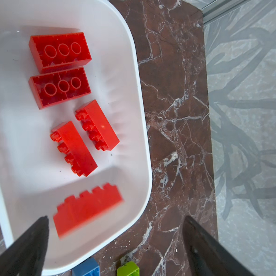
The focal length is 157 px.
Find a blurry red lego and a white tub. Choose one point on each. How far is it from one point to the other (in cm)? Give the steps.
Blurry red lego: at (88, 209), depth ≈ 18.8 cm
White tub: at (134, 76), depth ≈ 19.5 cm
Offset in the image plane ≈ 16.1 cm
Depth offset = 19.5 − 18.8 = 0.7 cm
Straight-line distance = √(offset in the image plane² + depth offset²) = √(16.1² + 0.7²) = 16.1 cm
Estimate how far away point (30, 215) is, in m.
0.178
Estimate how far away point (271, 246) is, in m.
0.418
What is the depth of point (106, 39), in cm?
20.3
